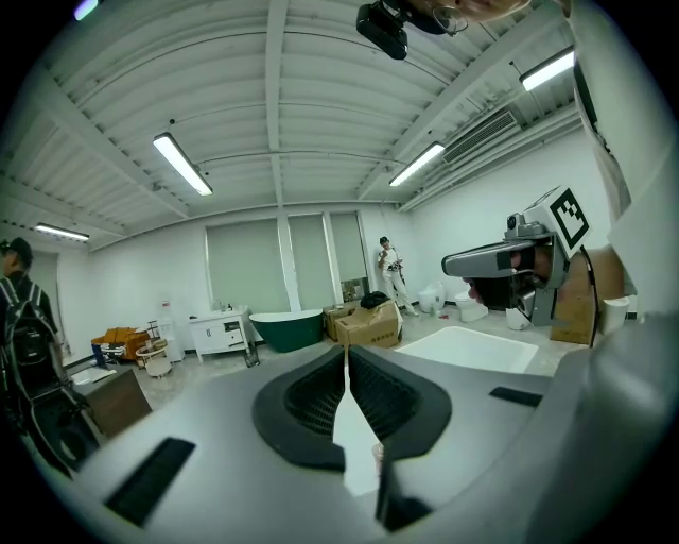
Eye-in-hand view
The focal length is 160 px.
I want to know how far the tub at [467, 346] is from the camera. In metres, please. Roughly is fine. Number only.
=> 1.0
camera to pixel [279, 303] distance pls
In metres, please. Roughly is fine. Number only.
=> 3.1
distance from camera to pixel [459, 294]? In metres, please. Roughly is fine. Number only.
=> 2.4
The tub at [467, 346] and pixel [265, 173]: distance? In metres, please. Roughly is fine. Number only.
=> 3.2
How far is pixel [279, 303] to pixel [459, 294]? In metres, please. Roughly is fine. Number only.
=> 3.4
